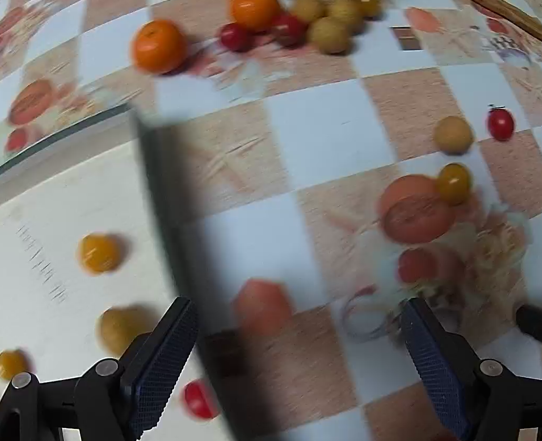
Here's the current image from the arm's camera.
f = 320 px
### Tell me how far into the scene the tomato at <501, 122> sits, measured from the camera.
171 millimeters.

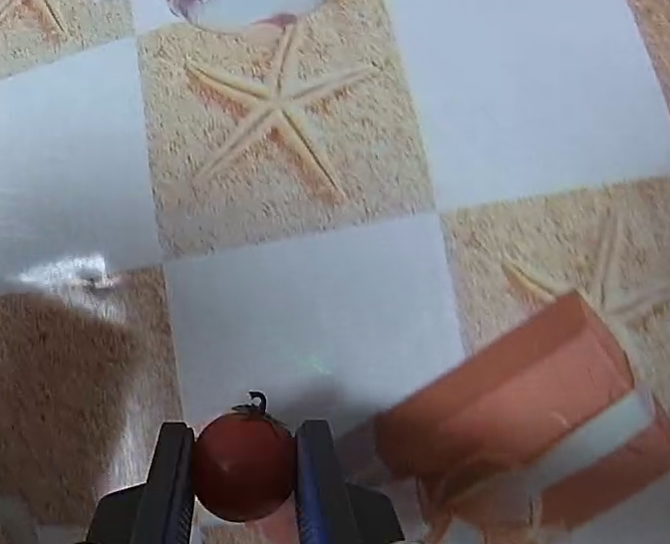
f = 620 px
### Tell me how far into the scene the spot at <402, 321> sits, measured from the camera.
166 millimeters.

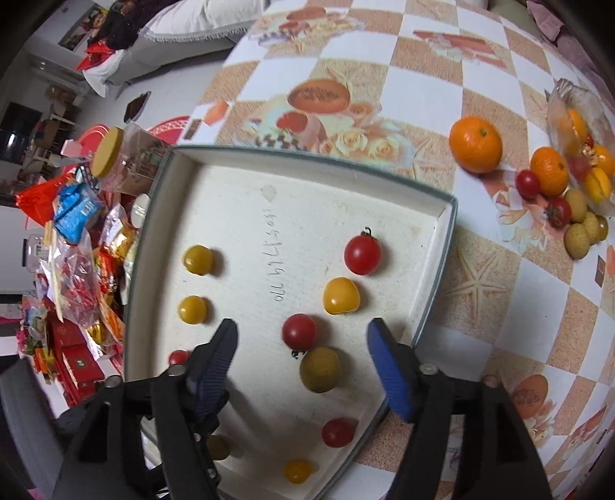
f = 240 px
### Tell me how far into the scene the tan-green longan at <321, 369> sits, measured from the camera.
123 millimeters.

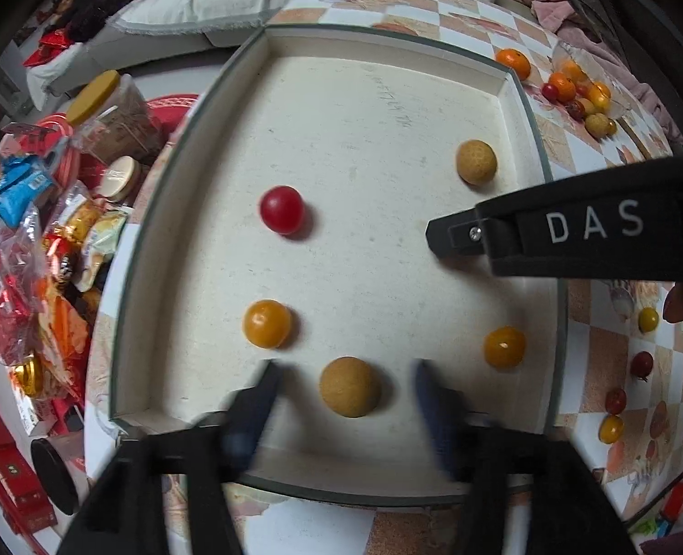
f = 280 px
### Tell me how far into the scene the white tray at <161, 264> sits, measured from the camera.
125 millimeters.

